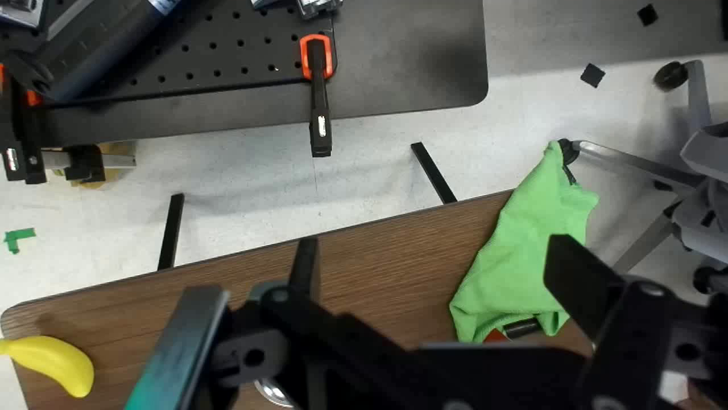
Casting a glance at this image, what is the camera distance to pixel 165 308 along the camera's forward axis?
0.444 m

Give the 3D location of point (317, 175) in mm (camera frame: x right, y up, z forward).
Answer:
(-128, 84, 1133)

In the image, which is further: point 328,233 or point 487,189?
point 487,189

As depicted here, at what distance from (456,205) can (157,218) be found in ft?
3.060

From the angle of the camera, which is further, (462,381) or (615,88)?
(615,88)

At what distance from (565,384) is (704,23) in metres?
1.506

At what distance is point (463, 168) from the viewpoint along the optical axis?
115.1cm

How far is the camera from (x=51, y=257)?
111.2 cm

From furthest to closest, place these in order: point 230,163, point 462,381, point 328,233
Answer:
point 230,163 > point 328,233 > point 462,381

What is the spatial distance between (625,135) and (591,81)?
0.602 feet

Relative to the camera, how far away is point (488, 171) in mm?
1156

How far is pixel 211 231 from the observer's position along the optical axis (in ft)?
3.709

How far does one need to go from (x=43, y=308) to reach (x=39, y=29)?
0.894 ft

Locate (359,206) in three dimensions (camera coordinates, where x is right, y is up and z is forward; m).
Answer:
(-0.014, -0.001, 1.148)

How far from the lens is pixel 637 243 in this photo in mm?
1157

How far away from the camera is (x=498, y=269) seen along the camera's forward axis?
44.9 cm

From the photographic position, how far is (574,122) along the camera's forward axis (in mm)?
1160

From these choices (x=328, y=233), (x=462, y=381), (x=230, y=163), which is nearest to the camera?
(x=462, y=381)

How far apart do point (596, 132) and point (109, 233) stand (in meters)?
1.360

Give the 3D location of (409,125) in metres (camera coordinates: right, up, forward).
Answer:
(0.121, 0.220, 1.133)

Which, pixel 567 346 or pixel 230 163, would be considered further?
pixel 230 163

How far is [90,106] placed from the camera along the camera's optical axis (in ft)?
1.333

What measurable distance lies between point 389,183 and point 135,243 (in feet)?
2.312
